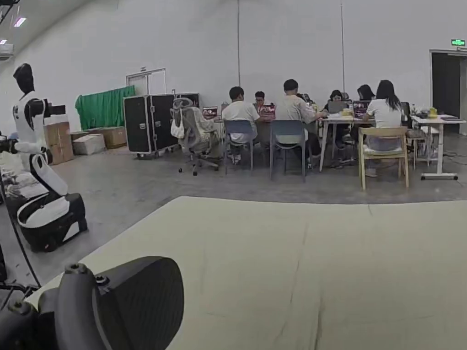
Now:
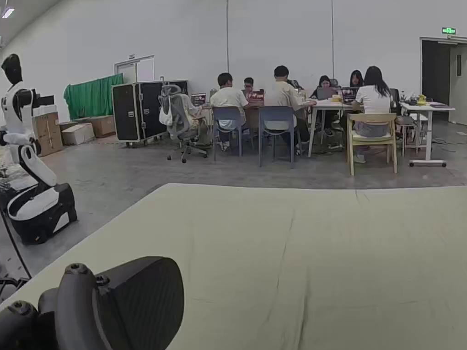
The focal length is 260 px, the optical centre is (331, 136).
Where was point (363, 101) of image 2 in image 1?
[374, 114]
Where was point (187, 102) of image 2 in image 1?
[198, 115]
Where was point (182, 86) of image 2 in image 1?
[193, 99]
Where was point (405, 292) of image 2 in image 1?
[419, 307]
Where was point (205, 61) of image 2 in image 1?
[216, 75]
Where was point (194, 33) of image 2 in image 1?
[205, 46]
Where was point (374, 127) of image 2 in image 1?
[386, 141]
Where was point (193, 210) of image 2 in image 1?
[205, 224]
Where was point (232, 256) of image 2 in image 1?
[245, 271]
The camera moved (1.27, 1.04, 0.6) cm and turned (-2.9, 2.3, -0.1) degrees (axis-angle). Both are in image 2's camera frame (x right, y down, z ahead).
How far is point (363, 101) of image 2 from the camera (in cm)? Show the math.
Match in image 1: (374, 114)
Lens distortion: small
Without the rotation = (374, 114) rotated by (2.9, -2.3, 0.1) degrees = (364, 101)
Parallax in x = 364 − 363 = 1 px, too small to triangulate
Depth ≈ 289.5 cm
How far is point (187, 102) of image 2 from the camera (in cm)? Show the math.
Match in image 1: (198, 115)
Lens distortion: too large to triangulate
Depth ≈ 343.7 cm
